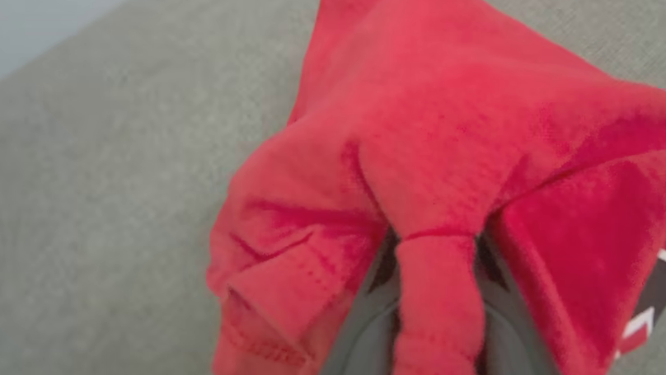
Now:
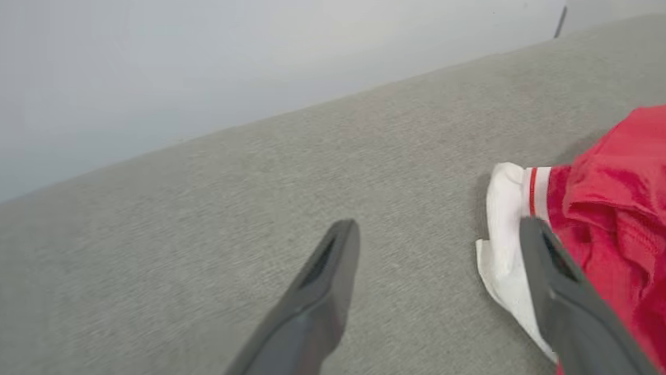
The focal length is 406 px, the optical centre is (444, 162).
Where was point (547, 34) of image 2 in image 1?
out of view
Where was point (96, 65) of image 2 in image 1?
out of view
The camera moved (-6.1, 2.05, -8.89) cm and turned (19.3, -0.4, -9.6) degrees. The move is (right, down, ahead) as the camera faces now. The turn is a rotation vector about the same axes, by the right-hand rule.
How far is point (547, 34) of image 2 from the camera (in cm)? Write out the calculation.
Same point in image 1: out of view, so can't triangulate
Estimated depth ~ 75.8 cm
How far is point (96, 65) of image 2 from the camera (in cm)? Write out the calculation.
Same point in image 1: out of view, so can't triangulate
Estimated depth ~ 37.2 cm
